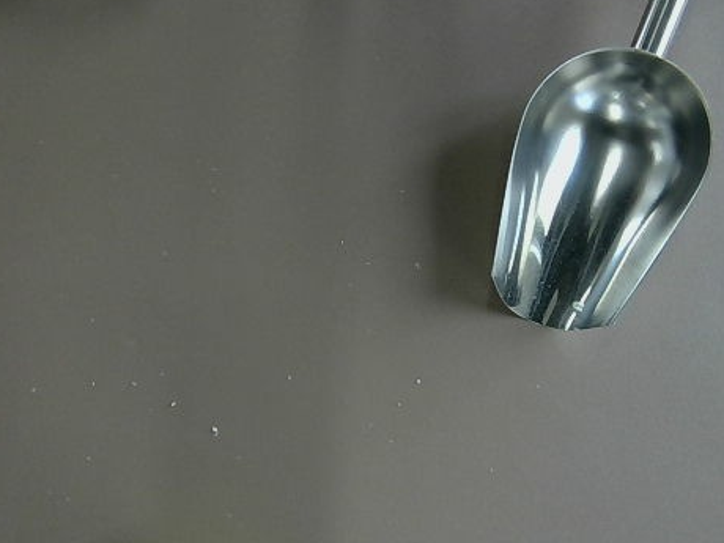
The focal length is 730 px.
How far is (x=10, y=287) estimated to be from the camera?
419mm

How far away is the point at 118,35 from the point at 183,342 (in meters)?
0.180

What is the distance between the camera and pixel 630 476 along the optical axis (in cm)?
38.8

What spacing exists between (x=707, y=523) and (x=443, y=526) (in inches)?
5.65

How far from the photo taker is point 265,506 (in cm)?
40.0

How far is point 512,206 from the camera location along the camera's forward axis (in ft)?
1.238

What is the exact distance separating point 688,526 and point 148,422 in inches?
11.77

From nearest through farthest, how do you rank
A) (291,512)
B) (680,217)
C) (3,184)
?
(680,217) < (291,512) < (3,184)

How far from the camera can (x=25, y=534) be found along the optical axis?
16.02 inches

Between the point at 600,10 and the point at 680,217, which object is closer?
the point at 680,217

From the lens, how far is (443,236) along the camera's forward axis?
0.406 m

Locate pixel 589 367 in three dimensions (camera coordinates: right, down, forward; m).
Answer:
(0.125, 0.053, 0.395)

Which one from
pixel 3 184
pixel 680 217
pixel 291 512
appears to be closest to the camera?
pixel 680 217

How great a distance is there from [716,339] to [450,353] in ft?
0.485

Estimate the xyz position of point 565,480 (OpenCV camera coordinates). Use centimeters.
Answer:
(11.1, 11.4, 39.1)

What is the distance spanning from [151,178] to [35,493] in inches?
7.19

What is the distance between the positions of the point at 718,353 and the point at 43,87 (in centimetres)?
40.9

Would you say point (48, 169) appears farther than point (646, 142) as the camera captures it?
Yes

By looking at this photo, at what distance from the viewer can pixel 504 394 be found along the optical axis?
39.6 cm

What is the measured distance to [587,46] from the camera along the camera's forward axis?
409mm

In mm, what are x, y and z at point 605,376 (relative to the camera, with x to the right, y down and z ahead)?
(134, 58, 394)

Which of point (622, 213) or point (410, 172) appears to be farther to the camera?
point (410, 172)

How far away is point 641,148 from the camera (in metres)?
0.381
